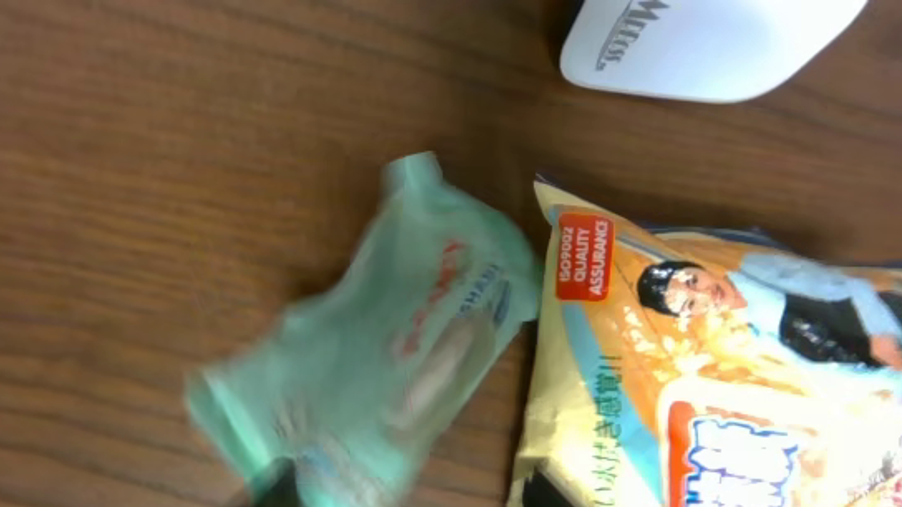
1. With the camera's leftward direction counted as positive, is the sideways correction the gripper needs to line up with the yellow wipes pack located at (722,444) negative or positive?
Negative.
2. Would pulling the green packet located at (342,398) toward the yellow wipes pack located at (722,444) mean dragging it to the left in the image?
No.
